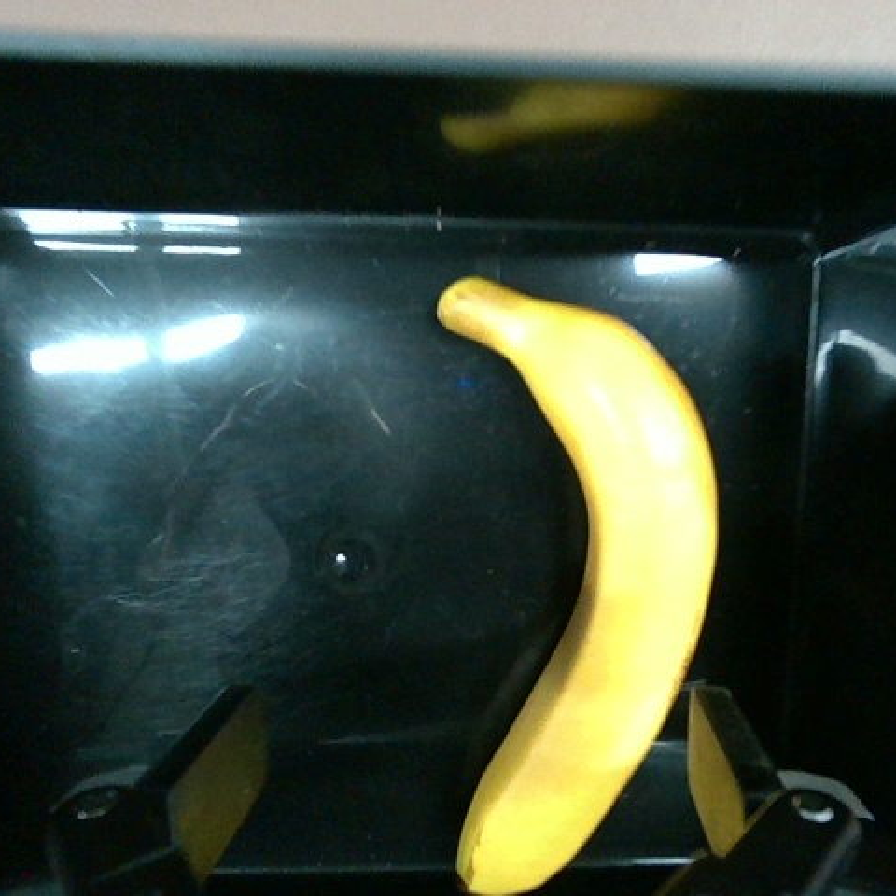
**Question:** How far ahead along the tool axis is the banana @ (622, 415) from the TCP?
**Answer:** 0.038 m more.

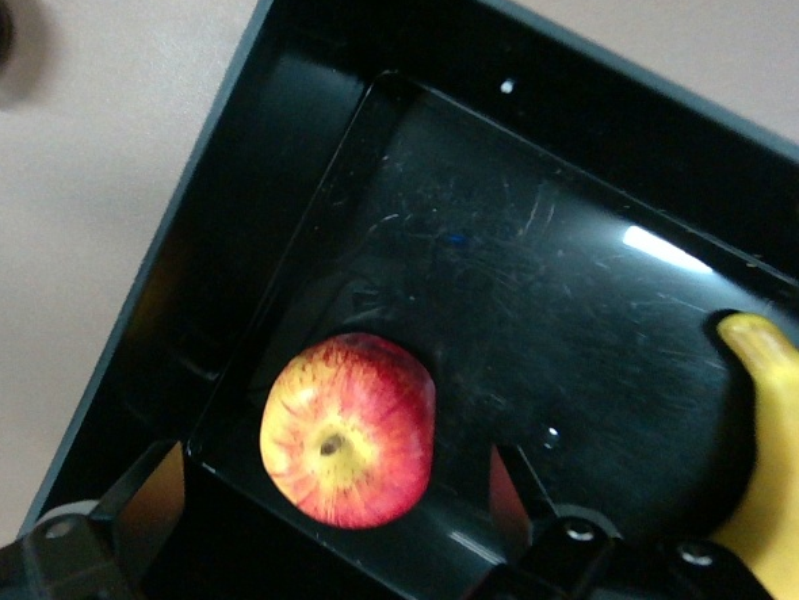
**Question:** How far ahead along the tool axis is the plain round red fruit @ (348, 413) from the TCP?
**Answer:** 0.024 m more.

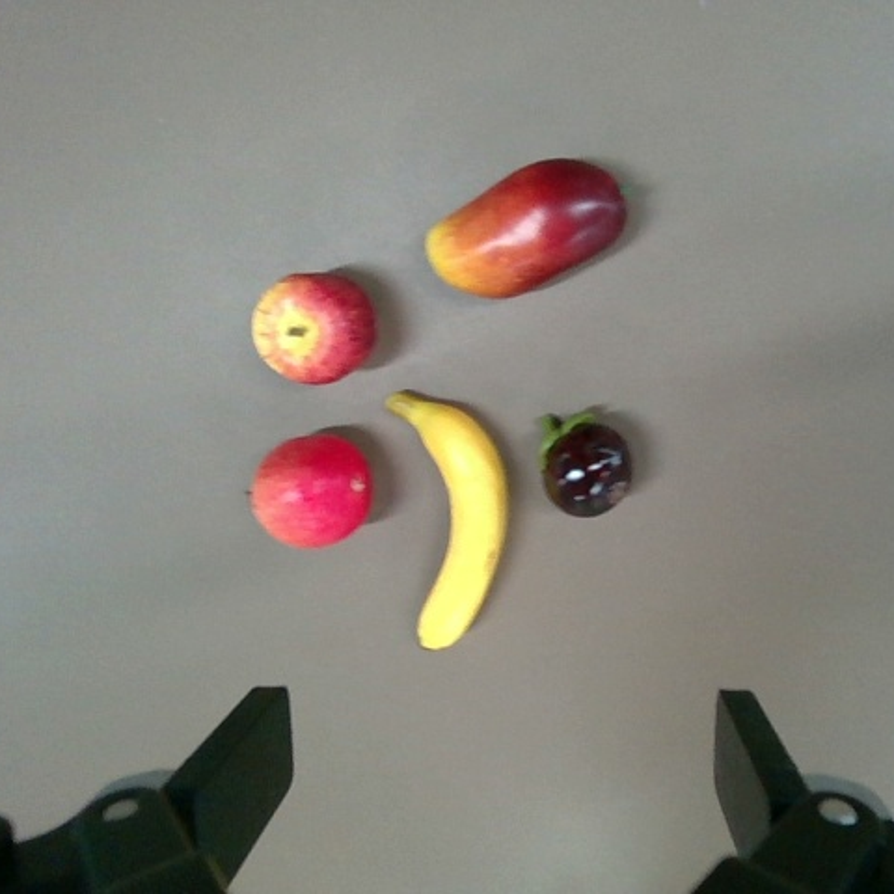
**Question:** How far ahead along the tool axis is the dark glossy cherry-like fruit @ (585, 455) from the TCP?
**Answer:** 0.289 m more.

